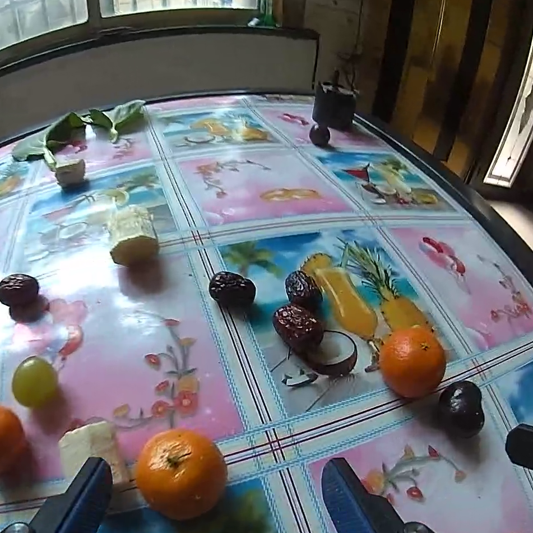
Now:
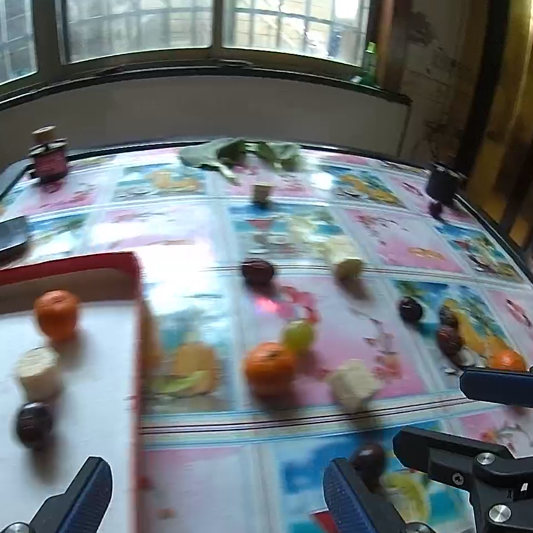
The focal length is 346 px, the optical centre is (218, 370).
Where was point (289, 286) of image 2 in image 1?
[58, 299]
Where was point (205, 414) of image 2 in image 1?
out of view
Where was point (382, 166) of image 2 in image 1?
[259, 101]
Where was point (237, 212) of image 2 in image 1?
[39, 207]
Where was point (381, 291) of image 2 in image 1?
[194, 269]
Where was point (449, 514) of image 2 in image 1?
out of view
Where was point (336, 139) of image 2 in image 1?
[239, 87]
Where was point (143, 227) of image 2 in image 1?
out of view
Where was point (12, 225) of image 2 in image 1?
out of view
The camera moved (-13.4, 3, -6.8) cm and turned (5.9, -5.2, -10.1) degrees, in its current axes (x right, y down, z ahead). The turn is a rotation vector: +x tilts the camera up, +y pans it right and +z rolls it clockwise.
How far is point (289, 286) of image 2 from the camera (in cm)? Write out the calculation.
Same point in image 1: (58, 299)
Lens distortion: too large to triangulate
Depth ≈ 27.9 cm
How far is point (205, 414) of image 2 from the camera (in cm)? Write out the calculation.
Same point in image 1: out of view, so can't triangulate
Depth ≈ 20.9 cm
